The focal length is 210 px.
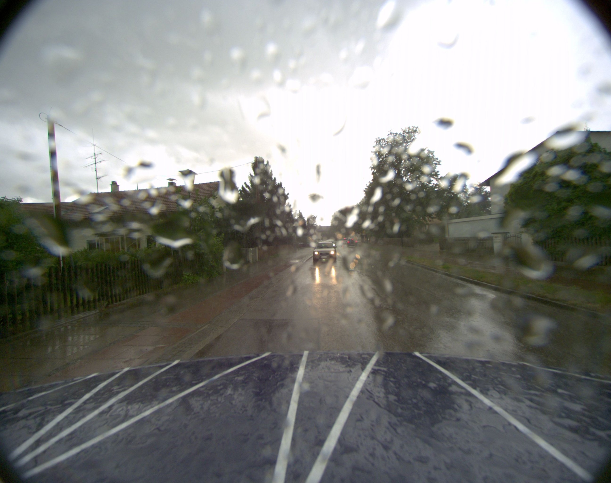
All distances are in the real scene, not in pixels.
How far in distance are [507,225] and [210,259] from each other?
23851 millimetres

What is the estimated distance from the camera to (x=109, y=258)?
8125mm

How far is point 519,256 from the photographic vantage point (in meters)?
9.81

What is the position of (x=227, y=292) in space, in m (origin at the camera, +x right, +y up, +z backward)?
(-2.59, -1.58, -7.00)

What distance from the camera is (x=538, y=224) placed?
28.7ft

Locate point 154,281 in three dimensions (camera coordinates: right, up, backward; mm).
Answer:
(-5352, -1306, -7572)

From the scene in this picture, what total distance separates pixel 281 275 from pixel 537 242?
36.4ft

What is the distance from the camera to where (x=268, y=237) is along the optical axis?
21.8m

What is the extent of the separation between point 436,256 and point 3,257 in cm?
1835

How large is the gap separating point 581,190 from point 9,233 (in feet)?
49.9

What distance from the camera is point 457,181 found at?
25198mm

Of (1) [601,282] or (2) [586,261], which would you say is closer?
(1) [601,282]

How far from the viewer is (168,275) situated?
695 centimetres

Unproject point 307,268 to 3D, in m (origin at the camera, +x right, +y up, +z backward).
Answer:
(0.08, -1.46, -12.80)

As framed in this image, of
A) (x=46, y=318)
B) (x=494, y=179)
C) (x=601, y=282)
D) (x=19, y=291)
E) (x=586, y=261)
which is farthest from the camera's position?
(x=494, y=179)

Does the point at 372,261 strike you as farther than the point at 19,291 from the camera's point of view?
Yes

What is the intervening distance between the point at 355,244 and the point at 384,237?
5.22 m

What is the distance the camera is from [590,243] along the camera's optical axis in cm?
728

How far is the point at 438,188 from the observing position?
25611mm

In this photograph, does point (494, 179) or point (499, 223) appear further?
point (494, 179)

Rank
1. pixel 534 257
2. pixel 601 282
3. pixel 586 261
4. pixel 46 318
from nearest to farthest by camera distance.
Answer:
1. pixel 46 318
2. pixel 601 282
3. pixel 586 261
4. pixel 534 257

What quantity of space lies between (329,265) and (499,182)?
2405 cm

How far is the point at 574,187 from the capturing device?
25.5 ft
